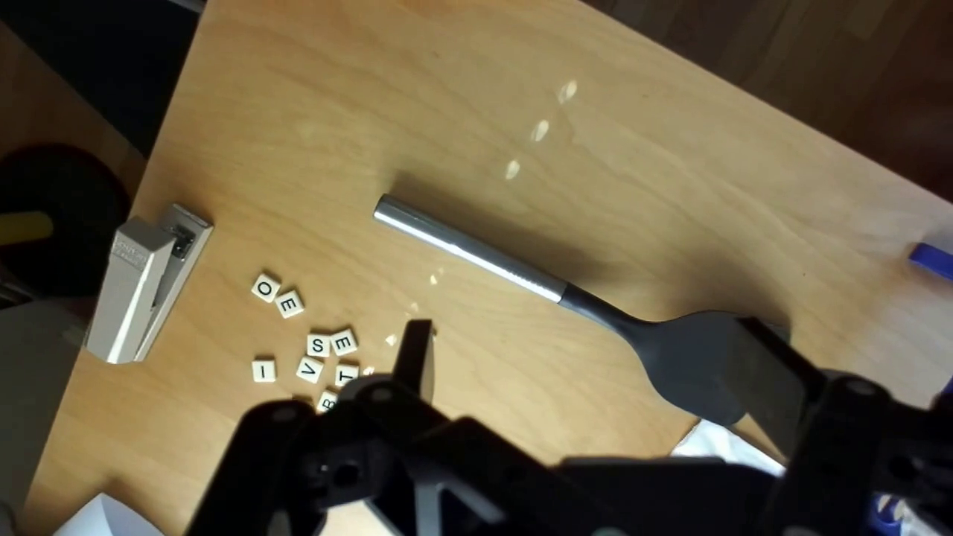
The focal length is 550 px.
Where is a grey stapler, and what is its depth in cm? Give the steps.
Position in the image: (144, 283)
Opposite edges: (98, 356), (178, 205)
Size in pixels = √((178 - 98)² + (356 - 205)²) = 171 px
Physical size ≈ 13.6 cm
Distance from the camera = focal length · physical size / size in pixels = 550 · 13.6 / 171 = 43.7 cm
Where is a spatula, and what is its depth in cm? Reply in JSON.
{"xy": [477, 254], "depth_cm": 41.1}
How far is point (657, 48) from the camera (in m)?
0.388
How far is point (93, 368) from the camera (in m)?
0.489
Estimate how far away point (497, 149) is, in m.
0.413
